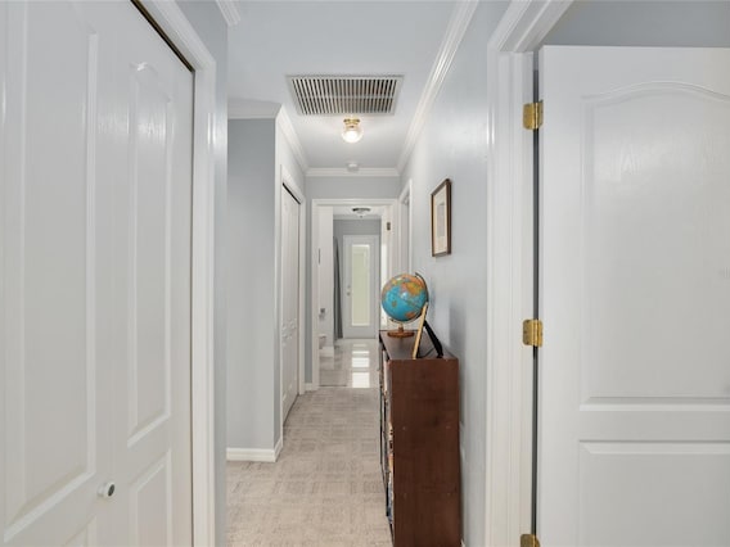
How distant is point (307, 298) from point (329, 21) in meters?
3.27

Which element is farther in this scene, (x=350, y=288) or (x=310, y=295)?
(x=350, y=288)

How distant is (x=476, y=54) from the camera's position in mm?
1782

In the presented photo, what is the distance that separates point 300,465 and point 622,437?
222cm

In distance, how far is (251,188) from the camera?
312cm

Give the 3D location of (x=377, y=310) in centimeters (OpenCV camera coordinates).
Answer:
(23, 72, 865)

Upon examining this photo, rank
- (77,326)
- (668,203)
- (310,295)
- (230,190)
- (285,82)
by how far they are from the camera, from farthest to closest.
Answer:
(310,295)
(230,190)
(285,82)
(668,203)
(77,326)

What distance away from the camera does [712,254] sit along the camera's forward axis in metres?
1.37

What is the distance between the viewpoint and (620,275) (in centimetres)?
140

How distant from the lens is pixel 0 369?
71cm

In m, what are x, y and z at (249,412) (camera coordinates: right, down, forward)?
(-0.83, 1.00, 3.14)

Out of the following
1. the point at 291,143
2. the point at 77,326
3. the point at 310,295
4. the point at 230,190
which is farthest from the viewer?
the point at 310,295

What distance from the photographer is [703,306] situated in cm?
138

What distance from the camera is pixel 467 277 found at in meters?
1.96

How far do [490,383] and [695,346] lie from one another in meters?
0.63

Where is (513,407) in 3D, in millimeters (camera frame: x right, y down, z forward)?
(508, 462, 1527)

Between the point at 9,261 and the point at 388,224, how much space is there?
468cm

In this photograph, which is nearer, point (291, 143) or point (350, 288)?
point (291, 143)

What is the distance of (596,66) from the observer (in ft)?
4.63

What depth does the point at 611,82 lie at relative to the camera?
141 centimetres

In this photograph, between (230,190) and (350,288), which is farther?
(350,288)

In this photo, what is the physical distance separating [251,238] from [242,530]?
1818mm

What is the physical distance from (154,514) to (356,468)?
6.23ft
